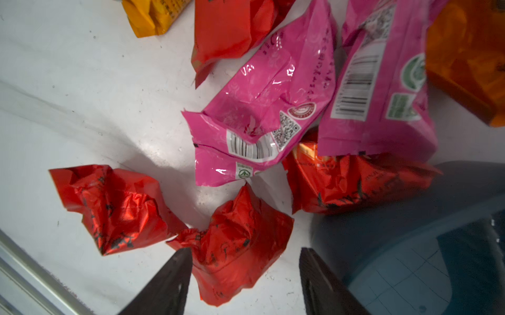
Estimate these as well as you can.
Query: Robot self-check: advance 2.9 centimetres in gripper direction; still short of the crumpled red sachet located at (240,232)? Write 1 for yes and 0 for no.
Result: 0
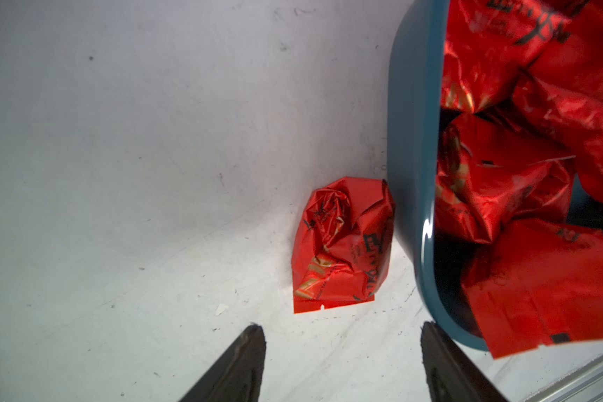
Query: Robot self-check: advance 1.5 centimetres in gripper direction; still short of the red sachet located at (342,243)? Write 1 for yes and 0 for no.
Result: 1
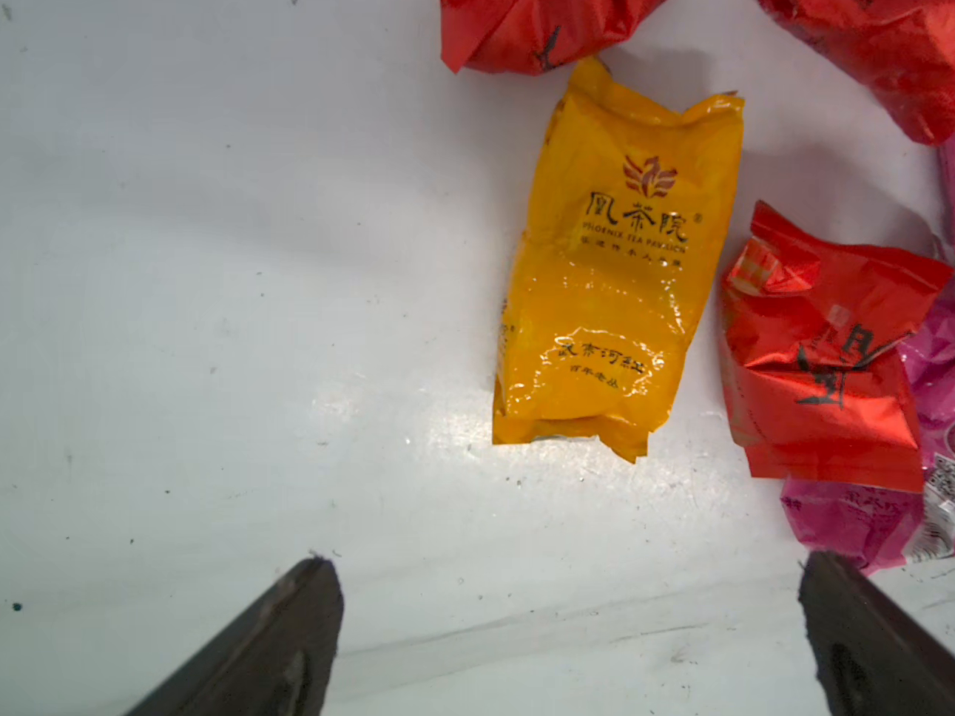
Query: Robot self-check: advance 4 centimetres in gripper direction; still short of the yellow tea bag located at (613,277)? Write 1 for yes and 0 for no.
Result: 1
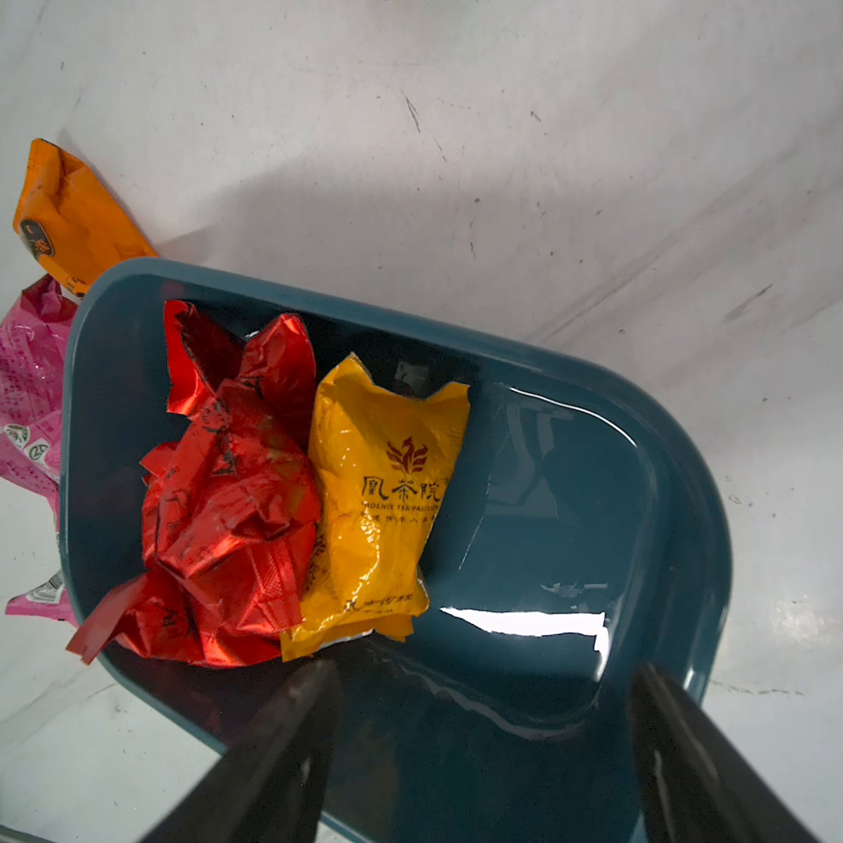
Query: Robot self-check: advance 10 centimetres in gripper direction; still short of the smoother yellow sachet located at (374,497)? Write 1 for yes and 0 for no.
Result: 0
